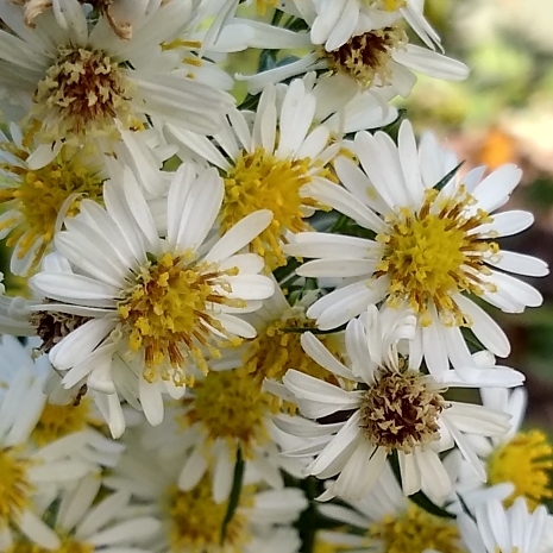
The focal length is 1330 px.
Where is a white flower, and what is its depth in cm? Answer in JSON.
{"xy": [150, 288], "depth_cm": 7.5}
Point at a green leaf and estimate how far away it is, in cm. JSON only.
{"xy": [233, 494], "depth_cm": 8.8}
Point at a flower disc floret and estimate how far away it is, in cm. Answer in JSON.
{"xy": [437, 255], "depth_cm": 8.1}
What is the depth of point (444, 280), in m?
0.082
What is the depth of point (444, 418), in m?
0.081
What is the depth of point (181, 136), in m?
0.075
